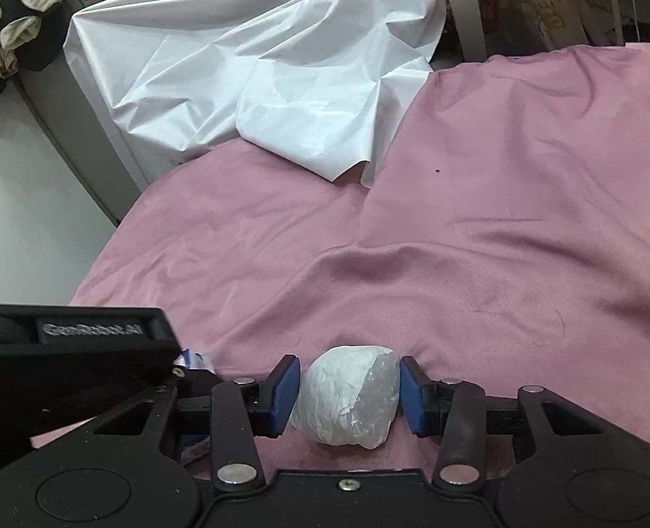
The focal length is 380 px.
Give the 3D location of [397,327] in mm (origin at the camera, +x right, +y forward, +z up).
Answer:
(32, 165, -28)

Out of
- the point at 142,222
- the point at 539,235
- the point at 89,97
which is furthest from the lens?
the point at 89,97

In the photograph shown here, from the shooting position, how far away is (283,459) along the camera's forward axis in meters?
0.14

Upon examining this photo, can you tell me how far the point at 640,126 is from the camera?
0.561 feet

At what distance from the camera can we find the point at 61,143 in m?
1.14

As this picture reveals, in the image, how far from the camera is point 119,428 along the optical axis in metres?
0.07

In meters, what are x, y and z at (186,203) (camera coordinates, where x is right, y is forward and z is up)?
(-0.148, 0.382, 0.064)

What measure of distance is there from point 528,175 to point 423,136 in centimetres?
9.7

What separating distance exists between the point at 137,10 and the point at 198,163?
0.35 m

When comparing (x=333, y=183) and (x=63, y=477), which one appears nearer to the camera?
(x=63, y=477)

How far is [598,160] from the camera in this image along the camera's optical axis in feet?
0.55

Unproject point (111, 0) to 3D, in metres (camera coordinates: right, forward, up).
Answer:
(-0.383, 0.466, 0.462)

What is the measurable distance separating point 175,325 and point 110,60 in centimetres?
50.0

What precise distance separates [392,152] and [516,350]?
171 millimetres

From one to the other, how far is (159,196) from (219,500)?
1.481 ft

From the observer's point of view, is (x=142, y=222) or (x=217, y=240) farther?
(x=142, y=222)

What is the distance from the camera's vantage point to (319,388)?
4.87 inches

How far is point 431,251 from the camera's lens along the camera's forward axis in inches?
7.12

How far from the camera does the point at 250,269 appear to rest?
250 mm

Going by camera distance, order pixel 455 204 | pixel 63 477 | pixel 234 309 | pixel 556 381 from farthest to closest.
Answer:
1. pixel 234 309
2. pixel 455 204
3. pixel 556 381
4. pixel 63 477

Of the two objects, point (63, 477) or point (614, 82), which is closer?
point (63, 477)

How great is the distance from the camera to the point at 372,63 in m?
0.45
